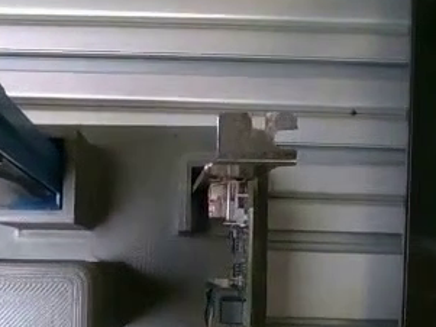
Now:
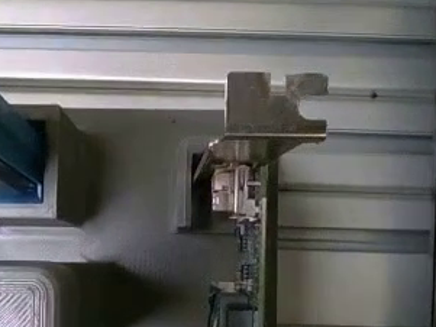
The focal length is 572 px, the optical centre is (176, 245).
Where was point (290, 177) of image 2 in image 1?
[279, 185]
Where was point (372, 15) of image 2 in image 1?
[352, 41]
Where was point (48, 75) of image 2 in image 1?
[63, 95]
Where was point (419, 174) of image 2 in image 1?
[393, 183]
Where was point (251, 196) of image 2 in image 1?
[240, 205]
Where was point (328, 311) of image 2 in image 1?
[311, 305]
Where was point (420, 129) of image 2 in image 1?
[394, 143]
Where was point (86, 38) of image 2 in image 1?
[97, 61]
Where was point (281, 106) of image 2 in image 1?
[261, 138]
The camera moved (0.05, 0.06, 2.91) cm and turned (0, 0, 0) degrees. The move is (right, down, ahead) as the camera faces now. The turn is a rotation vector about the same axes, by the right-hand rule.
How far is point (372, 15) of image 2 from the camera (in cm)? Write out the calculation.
Same point in image 1: (352, 41)
Lens distortion: small
With the camera's turn undone = (352, 41) rotated by (0, 0, 0) degrees = (352, 41)
Disparity in y = 41 − 15 = 26 px
Pixels from centre = 41 − 245 = -204 px
Depth = (focal length × move down − pixels from centre × move ahead) ÷ disparity = (572 × 0.06 − (-204) × 2.91) ÷ 26 = (34.32 − (-593.64)) ÷ 26 = 627.96 ÷ 26 = 24.2 cm
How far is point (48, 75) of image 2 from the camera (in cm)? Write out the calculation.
Same point in image 1: (63, 95)
Lens distortion: small
With the camera's turn undone = (63, 95) rotated by (0, 0, 0) degrees = (63, 95)
Disparity in y = 95 − 75 = 20 px
Pixels from centre = 95 − 245 = -150 px
Depth = (focal length × move down − pixels from centre × move ahead) ÷ disparity = (572 × 0.06 − (-150) × 2.91) ÷ 20 = (34.32 − (-436.5)) ÷ 20 = 470.82 ÷ 20 = 23.5 cm
